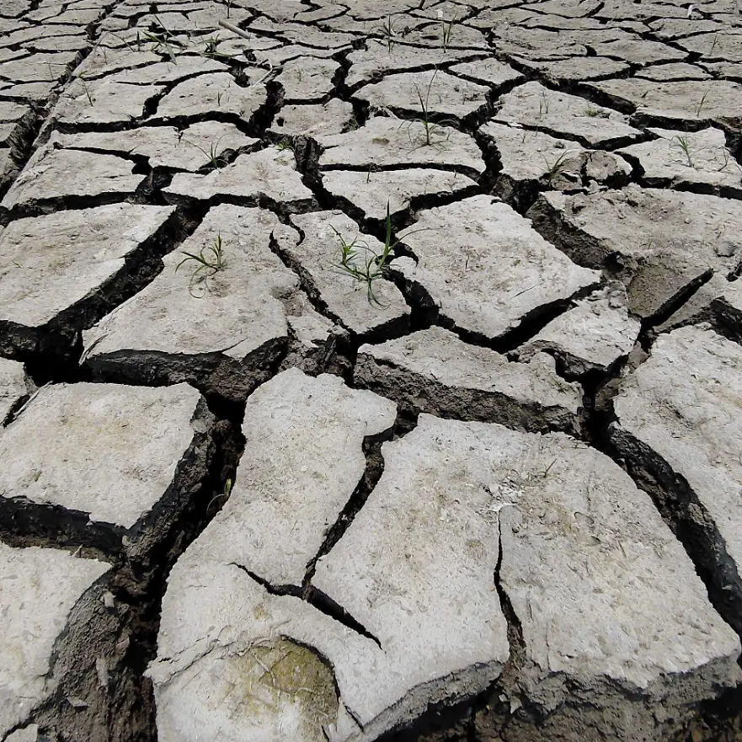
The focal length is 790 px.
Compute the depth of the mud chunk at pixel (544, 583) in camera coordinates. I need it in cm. 53.5 cm.
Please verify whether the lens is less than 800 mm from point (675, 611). Yes.
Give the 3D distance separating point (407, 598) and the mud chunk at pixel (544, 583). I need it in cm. 9.4 cm.
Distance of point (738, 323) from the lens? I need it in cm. 73.0 cm.
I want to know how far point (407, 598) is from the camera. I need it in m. 0.523 m.
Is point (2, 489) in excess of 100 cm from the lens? No.
